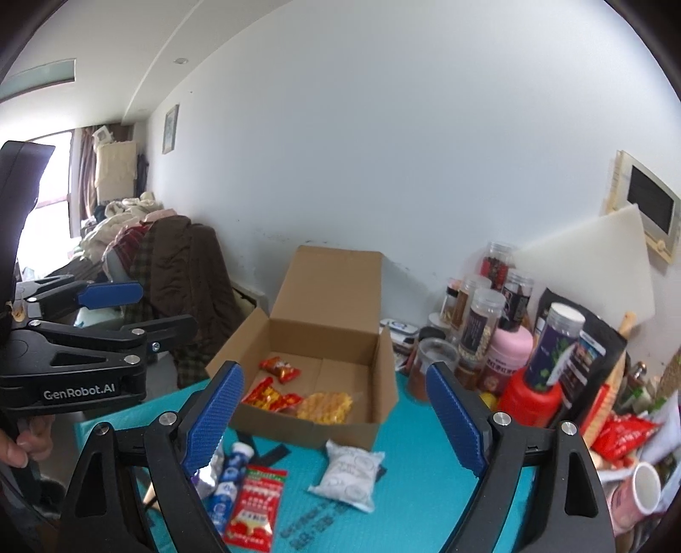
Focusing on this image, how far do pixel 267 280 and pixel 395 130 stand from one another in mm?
727

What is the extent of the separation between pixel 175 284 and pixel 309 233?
0.495 metres

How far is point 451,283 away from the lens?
54.9 centimetres

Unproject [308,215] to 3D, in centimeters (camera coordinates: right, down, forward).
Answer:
(-8.6, -23.8, 80.7)

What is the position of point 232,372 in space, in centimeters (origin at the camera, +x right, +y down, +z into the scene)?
(-4.4, 3.5, 10.3)

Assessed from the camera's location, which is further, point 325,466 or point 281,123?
point 281,123

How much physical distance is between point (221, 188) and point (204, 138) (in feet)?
1.244

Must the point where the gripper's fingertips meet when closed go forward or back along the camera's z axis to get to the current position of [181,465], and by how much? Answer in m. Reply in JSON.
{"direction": "back", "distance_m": 0.074}

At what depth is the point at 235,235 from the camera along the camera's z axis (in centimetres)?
110.3

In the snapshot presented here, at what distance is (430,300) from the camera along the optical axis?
24.67 inches

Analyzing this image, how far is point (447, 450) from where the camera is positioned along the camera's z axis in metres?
0.351

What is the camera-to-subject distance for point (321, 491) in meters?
0.260

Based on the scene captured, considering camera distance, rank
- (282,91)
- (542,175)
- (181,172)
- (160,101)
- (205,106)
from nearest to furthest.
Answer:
(542,175) → (282,91) → (205,106) → (181,172) → (160,101)

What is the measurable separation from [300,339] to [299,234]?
42.3 cm

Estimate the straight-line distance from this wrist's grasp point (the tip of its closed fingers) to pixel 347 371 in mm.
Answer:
424

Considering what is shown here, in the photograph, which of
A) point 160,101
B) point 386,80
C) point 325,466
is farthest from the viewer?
point 160,101

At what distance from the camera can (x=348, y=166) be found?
671 mm

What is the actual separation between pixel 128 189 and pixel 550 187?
326.5cm

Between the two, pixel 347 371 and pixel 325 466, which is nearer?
pixel 325 466

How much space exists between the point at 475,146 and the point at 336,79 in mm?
463

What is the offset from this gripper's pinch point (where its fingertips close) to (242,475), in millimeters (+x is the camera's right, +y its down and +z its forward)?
(-127, 214, 143)

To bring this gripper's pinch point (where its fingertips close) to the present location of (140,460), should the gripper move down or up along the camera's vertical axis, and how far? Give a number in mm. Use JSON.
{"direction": "down", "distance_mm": 20}

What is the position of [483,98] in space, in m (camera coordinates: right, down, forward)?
(0.329, -0.426, 0.397)

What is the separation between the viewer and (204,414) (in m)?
0.076

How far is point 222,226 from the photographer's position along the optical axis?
116.2 centimetres

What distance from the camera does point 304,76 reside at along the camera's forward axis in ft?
2.175

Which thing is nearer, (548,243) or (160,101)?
(548,243)
